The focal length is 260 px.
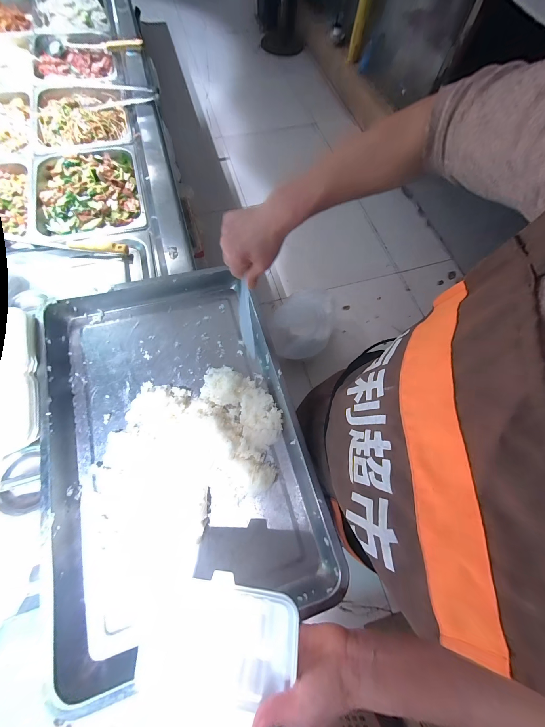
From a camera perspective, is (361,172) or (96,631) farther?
(96,631)

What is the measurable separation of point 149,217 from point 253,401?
56.5cm

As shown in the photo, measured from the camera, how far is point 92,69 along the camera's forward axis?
3.228ft

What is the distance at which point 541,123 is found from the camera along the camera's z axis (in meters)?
0.178

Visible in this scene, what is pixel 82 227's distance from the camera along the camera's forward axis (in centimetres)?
66.1

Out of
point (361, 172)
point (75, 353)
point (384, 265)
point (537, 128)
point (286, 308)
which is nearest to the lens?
point (537, 128)

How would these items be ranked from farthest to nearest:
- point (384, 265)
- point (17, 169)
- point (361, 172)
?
point (384, 265), point (17, 169), point (361, 172)

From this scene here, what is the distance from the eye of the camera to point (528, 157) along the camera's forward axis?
0.189m

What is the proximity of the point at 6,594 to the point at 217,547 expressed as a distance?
1.046 feet

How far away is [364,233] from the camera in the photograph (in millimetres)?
1670

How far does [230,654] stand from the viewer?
0.371 metres

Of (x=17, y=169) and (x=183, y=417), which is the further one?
(x=17, y=169)

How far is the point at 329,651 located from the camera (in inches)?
10.83

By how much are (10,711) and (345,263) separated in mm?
2820

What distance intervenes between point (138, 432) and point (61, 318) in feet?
0.917

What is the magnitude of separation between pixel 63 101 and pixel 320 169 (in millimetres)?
1125

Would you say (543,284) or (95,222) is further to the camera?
(95,222)

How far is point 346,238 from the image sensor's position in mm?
1654

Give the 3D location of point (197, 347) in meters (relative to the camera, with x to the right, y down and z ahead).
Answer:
(-0.150, -0.032, 0.521)

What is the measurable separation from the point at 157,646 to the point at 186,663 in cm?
4.5

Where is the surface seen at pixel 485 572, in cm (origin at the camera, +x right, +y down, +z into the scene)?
(13.2, 13.0, 16.2)

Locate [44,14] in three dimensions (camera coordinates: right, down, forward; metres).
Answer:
(-0.975, -1.493, 1.115)

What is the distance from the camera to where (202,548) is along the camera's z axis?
0.395 meters
